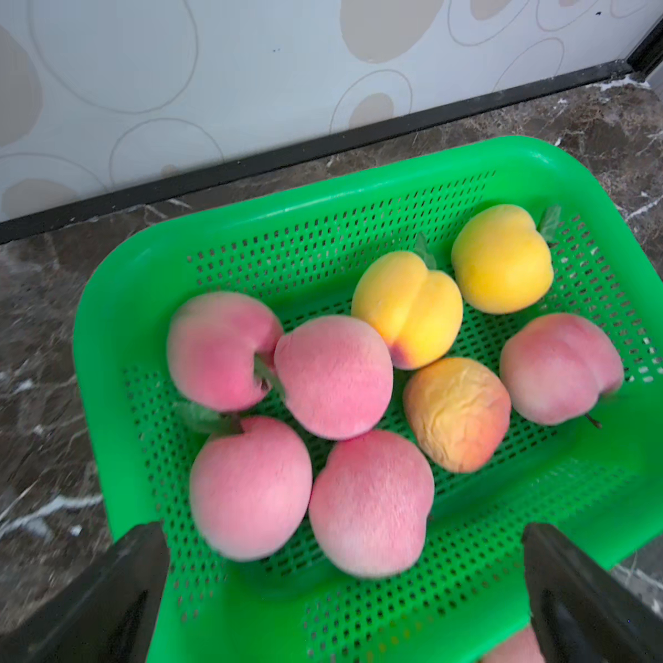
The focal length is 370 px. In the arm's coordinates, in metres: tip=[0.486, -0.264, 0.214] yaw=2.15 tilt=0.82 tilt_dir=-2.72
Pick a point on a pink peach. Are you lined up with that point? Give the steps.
Pink peach: at (226, 330)
Going straight down, the gripper lands at: (304, 501)
Gap right in the image ≈ -0.053 m
Gap up in the image ≈ 0.093 m
Image right, in the arm's axes = (cos(yaw), sin(yaw)) = (cos(2.15), sin(2.15)) = (-0.547, 0.837)
Image up, in the arm's axes = (-sin(yaw), cos(yaw)) = (-0.837, -0.547)
Move = gap right × image right + gap up × image up = -0.053 × (-0.547, 0.837) + 0.093 × (-0.837, -0.547) = (-0.049, -0.095) m
New position = tip + move = (0.486, -0.264) + (-0.049, -0.095) = (0.437, -0.359) m
Length of the move = √((-0.049)² + (-0.095)²) = 0.107 m
Lined up (within 0.02 m)? 0.107 ≥ 0.02, so no
